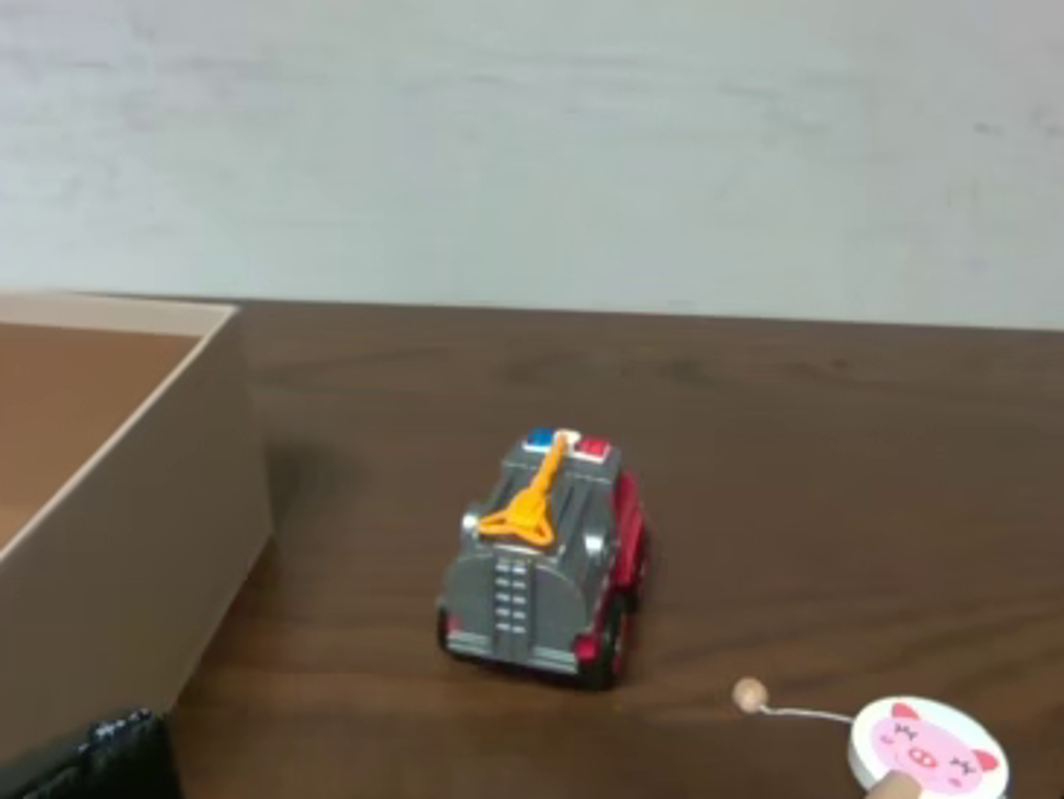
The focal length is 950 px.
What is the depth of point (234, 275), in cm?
60.7
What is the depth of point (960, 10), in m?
0.538
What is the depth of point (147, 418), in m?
0.279
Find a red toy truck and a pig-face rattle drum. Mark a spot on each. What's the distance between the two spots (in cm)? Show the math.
Red toy truck: pixel (549, 561), depth ~ 29.2 cm
Pig-face rattle drum: pixel (899, 791), depth ~ 28.7 cm
Difference in the image plane ~ 12.7 cm
Depth difference = 29.2 - 28.7 = 0.5 cm
Straight-line distance = sqrt(difference in the image plane**2 + depth difference**2) = sqrt(12.7**2 + 0.5**2) = 12.7 cm
